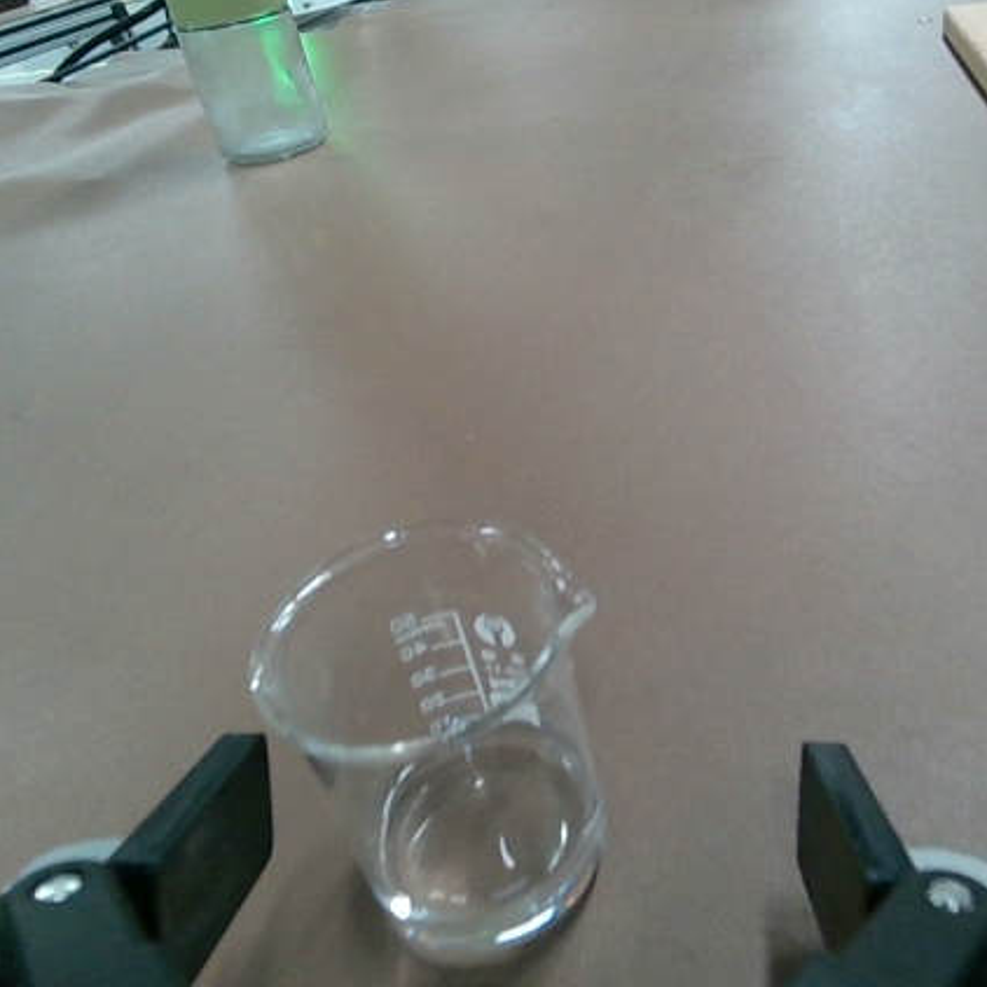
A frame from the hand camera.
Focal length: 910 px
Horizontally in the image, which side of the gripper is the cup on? left
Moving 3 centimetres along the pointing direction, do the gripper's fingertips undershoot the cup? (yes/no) no
